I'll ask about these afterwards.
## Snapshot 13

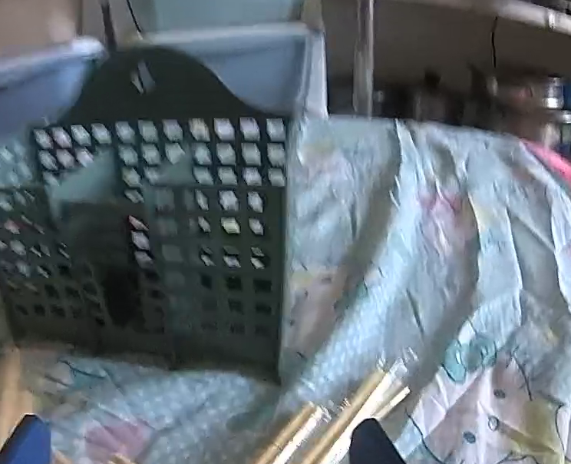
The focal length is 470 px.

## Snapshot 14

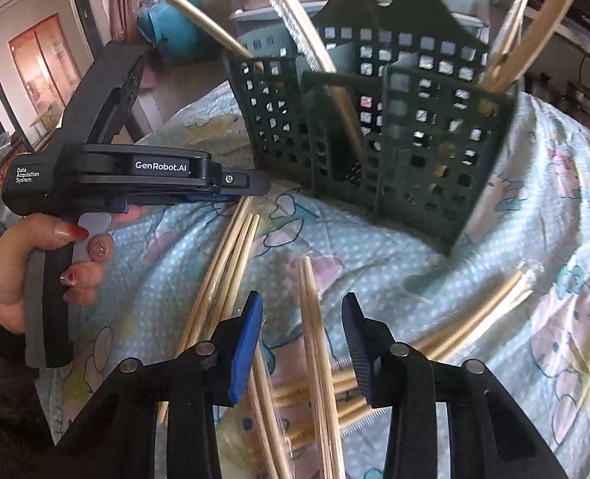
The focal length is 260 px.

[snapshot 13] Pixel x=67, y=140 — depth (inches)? 10.4 in
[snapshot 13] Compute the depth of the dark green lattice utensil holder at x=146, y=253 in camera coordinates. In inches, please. 8.5 in
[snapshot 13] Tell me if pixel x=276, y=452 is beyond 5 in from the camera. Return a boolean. true
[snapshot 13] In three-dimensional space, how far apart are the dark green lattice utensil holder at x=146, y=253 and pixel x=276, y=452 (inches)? 4.3 in
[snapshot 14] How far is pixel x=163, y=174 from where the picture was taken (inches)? 4.5 in
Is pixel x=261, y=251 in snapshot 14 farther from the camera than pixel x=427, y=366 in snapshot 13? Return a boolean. false
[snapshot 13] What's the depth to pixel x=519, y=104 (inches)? 33.4 in
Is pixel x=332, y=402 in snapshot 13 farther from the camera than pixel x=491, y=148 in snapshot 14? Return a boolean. true
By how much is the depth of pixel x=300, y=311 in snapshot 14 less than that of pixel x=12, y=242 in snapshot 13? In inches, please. 3.1 in
